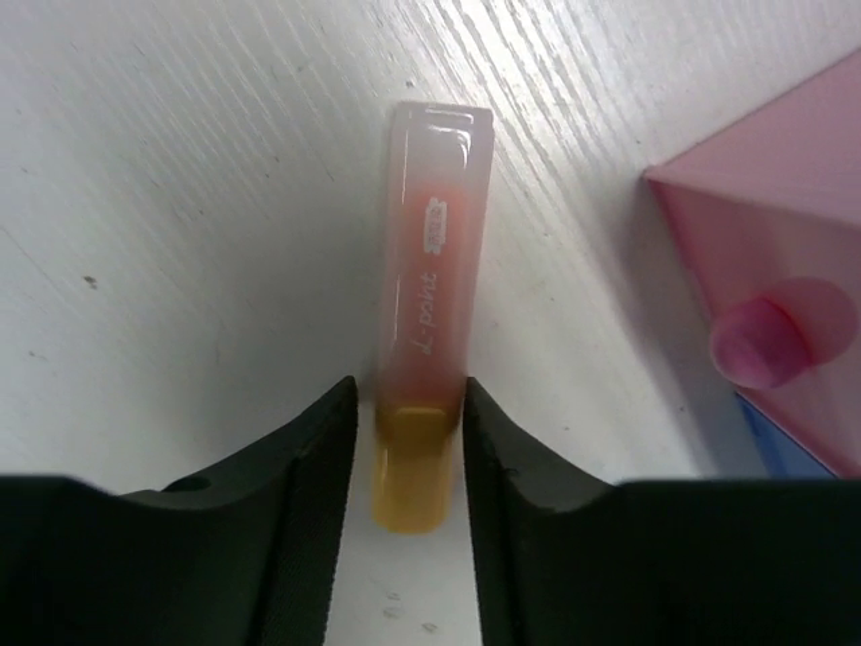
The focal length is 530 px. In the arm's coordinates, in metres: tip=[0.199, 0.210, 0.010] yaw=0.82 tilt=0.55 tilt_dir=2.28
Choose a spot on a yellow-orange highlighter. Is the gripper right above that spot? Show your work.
Yellow-orange highlighter: at (440, 154)
Going straight down, the gripper lands at: (408, 389)
Gap right in the image ~ 0.008 m
Gap up in the image ~ 0.063 m
Image right, in the arm's axes = (cos(yaw), sin(yaw)) = (cos(0.82), sin(0.82)) = (0.682, 0.731)
Image up, in the arm's axes = (-sin(yaw), cos(yaw)) = (-0.731, 0.682)
Move = gap right * image right + gap up * image up = 0.008 * (0.682, 0.731) + 0.063 * (-0.731, 0.682) = (-0.041, 0.049) m
Target = tip + move = (0.199, 0.210) + (-0.041, 0.049) = (0.158, 0.259) m
Distance to move = sqrt((-0.041)**2 + 0.049**2) = 0.064 m
Lined up (within 0.02 m)? 0.064 >= 0.02, so no
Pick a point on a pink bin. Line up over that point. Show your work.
Pink bin: at (760, 202)
Going straight down, the gripper lands at: (408, 389)
Gap right in the image ~ 0.061 m
Gap up in the image ~ 0.057 m
Image right, in the arm's axes = (cos(yaw), sin(yaw)) = (cos(0.82), sin(0.82)) = (0.682, 0.731)
Image up, in the arm's axes = (-sin(yaw), cos(yaw)) = (-0.731, 0.682)
Move = gap right * image right + gap up * image up = 0.061 * (0.682, 0.731) + 0.057 * (-0.731, 0.682) = (0.000, 0.083) m
Target = tip + move = (0.199, 0.210) + (0.000, 0.083) = (0.199, 0.293) m
Distance to move = sqrt(0.000**2 + 0.083**2) = 0.083 m
Already lined up (within 0.02 m)? 0.083 >= 0.02, so no
